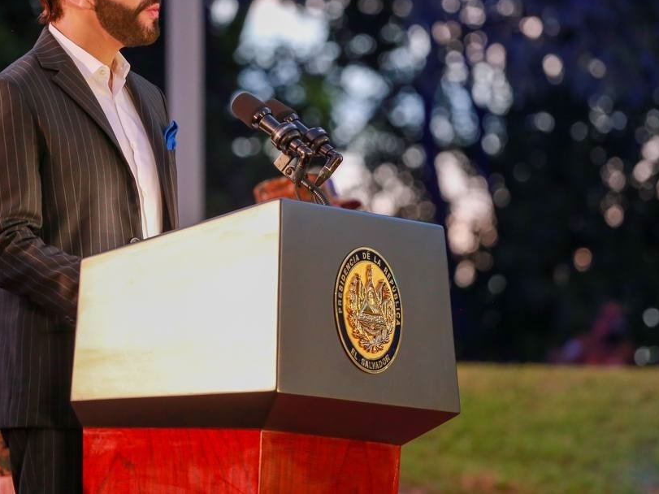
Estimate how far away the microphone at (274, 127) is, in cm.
452.0
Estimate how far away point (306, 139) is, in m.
4.504
